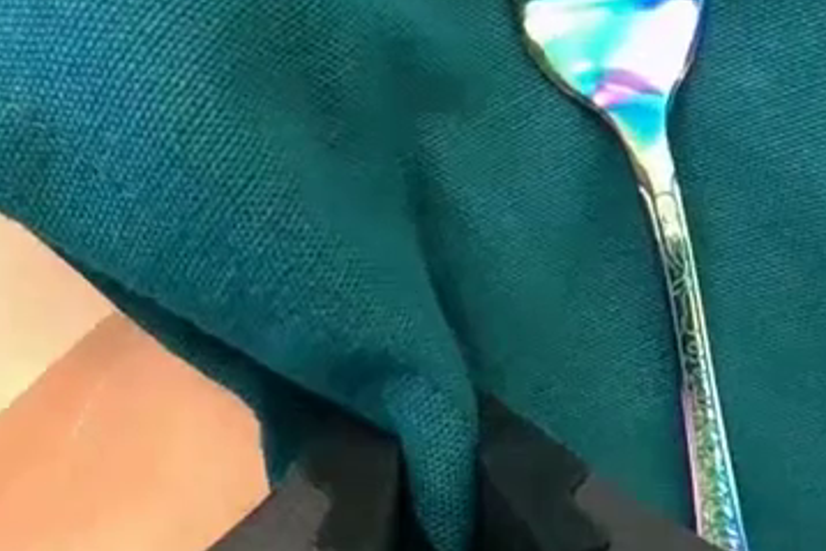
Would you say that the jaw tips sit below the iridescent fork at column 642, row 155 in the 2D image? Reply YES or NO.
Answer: YES
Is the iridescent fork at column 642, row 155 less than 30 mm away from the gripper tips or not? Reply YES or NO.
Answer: NO
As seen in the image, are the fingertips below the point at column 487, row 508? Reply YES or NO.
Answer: NO
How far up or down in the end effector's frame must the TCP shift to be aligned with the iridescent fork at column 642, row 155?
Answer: up: 36 mm
